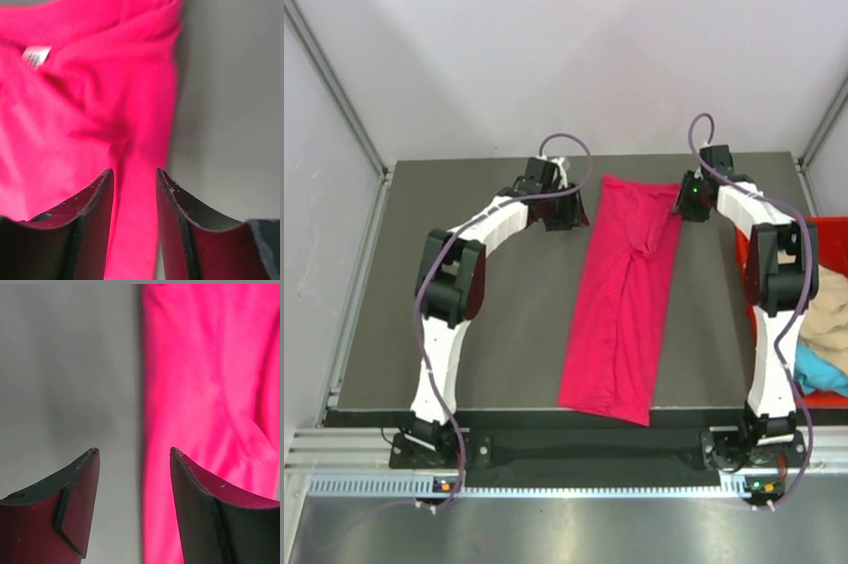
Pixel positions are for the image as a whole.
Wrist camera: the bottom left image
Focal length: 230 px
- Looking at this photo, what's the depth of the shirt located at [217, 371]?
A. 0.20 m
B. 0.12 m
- A.
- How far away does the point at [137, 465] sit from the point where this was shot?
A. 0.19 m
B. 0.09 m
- A.
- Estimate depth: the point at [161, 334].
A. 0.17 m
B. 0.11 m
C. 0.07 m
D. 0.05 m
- A.
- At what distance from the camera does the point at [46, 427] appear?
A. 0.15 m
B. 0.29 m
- A.
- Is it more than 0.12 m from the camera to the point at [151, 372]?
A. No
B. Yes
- B.
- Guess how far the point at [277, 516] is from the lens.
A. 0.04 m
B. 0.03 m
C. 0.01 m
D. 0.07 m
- A.
